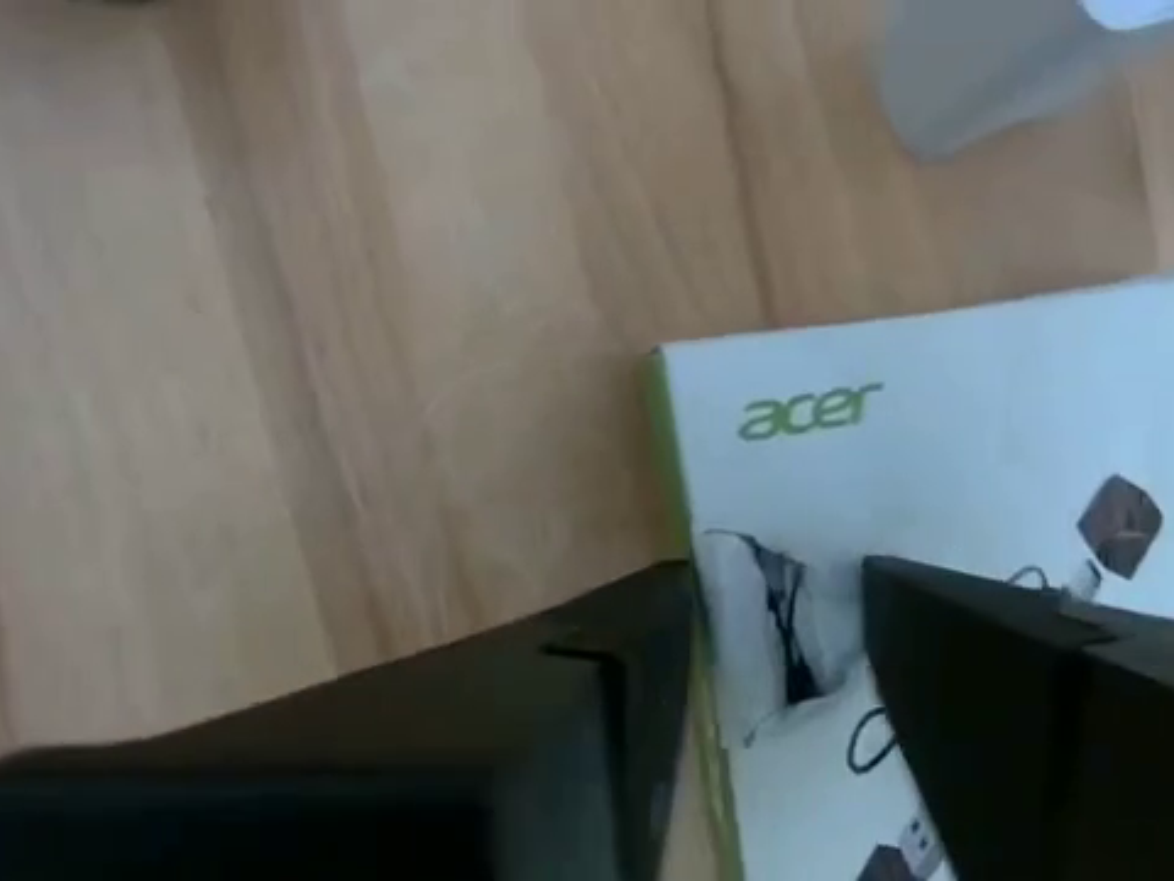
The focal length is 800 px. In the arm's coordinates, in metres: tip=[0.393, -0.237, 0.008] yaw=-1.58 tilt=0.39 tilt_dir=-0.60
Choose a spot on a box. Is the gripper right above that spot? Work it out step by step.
Box: at (778, 622)
Where the gripper would land: (769, 588)
Offset right in the image ≈ -0.004 m
Offset up in the image ≈ -0.001 m
Image right, in the arm's axes = (cos(yaw), sin(yaw)) = (cos(-1.58), sin(-1.58)) = (-0.009, -1.000)
Image up, in the arm's axes = (-sin(yaw), cos(yaw)) = (1.000, -0.009)
Move = offset right × image right + offset up × image up = -0.004 × (-0.009, -1.000) + (-0.001) × (1.000, -0.009) = (-0.001, 0.004) m
New position = tip + move = (0.393, -0.237) + (-0.001, 0.004) = (0.392, -0.233) m
Length of the move = √((-0.001)² + 0.004²) = 0.004 m
Lined up (within 0.02 m)? 0.004 < 0.02, so yes
